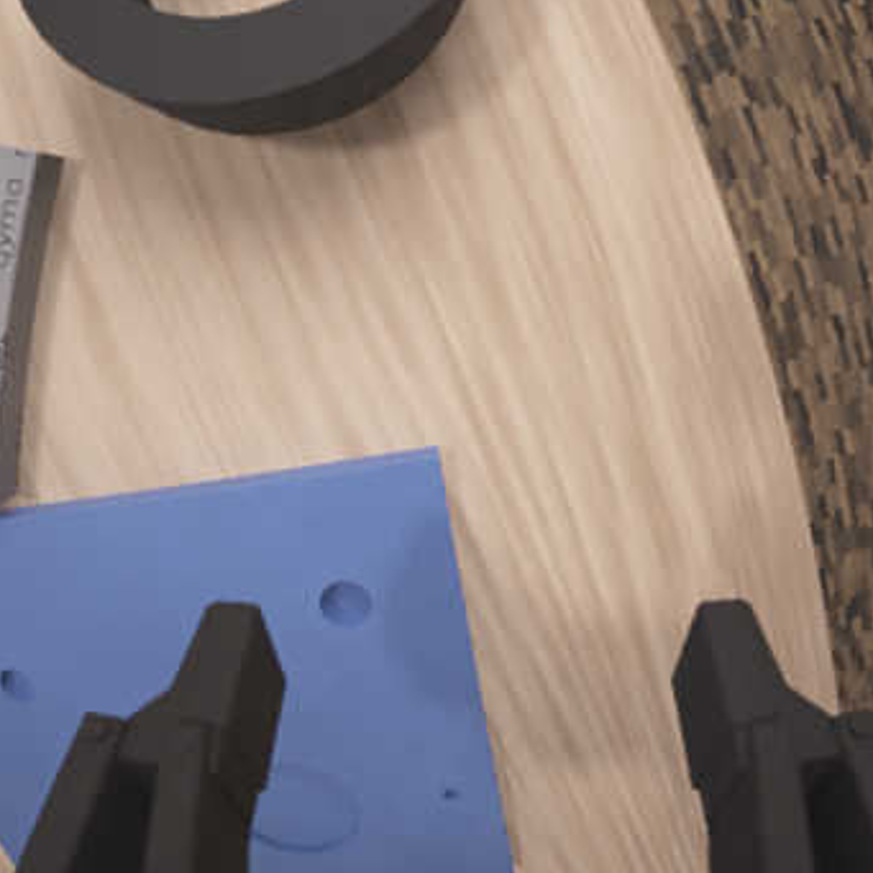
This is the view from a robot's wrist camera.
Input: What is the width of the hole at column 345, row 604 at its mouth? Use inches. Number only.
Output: 0.6
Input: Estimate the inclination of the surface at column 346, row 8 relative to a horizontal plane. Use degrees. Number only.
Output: 0
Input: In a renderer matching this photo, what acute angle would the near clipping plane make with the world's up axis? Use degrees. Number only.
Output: 74
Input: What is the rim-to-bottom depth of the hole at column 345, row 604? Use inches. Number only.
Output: 0.3
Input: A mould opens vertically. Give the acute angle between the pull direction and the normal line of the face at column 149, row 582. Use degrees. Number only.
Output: 0
